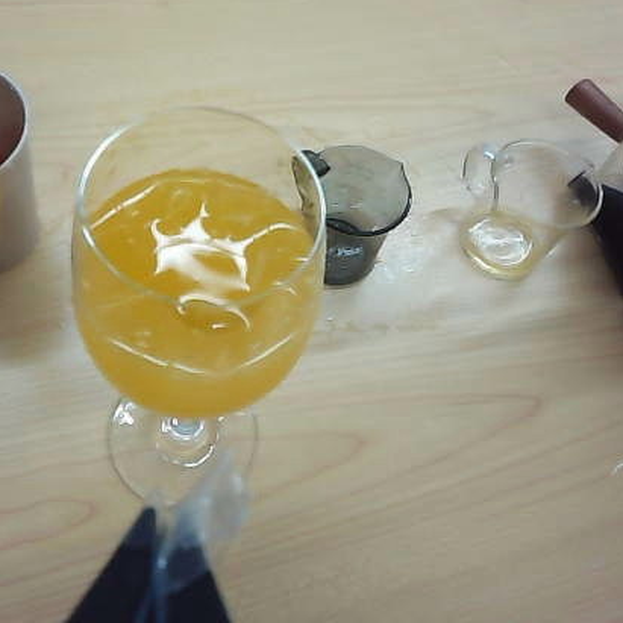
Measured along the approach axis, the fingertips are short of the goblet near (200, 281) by 10 centimeters.
